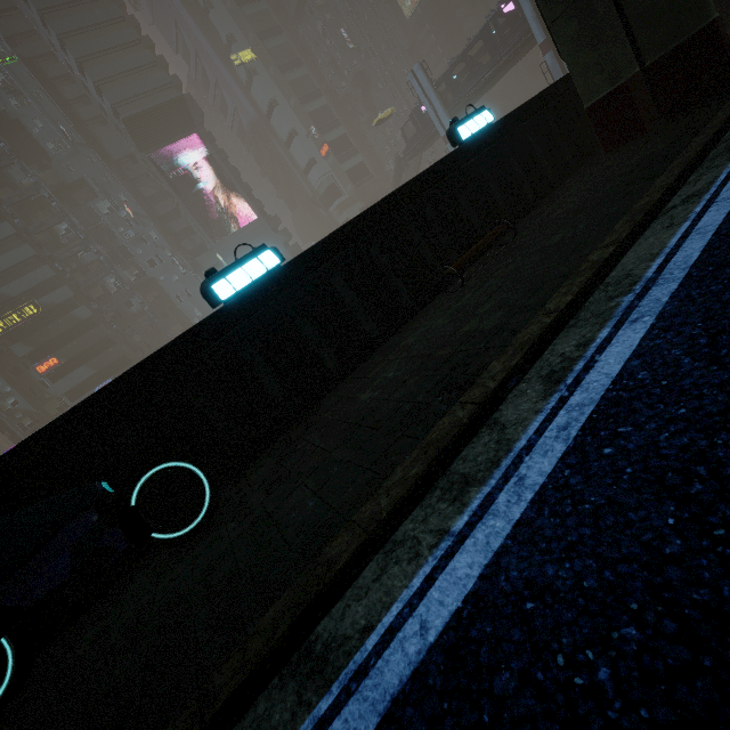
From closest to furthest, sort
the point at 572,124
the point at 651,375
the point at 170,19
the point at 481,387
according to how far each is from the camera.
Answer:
the point at 651,375
the point at 481,387
the point at 572,124
the point at 170,19

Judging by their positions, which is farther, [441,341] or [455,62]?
[455,62]

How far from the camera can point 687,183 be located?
4.07 meters

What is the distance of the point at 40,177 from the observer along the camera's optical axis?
1860 inches

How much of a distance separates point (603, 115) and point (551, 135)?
3.33ft

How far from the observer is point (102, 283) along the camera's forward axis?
163 ft

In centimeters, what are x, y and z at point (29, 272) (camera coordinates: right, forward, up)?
(-4061, 4412, 1124)

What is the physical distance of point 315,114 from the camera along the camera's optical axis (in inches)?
2726

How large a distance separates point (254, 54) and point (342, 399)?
8716cm

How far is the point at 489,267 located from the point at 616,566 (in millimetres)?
5576

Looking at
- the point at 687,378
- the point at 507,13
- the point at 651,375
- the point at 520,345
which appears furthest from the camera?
the point at 507,13

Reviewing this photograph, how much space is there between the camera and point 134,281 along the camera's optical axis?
51.3 meters

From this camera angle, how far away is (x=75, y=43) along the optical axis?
150 feet

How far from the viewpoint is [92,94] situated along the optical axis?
4925 cm

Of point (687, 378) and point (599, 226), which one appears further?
point (599, 226)

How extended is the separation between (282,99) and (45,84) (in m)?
36.1

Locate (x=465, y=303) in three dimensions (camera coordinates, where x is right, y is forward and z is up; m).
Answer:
(1.47, 5.30, 0.89)

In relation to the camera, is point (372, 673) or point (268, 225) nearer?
point (372, 673)

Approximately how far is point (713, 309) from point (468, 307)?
3.06m

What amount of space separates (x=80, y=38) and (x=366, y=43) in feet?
162

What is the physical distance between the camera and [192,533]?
4.09 metres

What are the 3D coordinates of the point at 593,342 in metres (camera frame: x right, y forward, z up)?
(1.63, 2.59, 0.16)

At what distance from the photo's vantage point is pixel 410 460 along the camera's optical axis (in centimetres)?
274
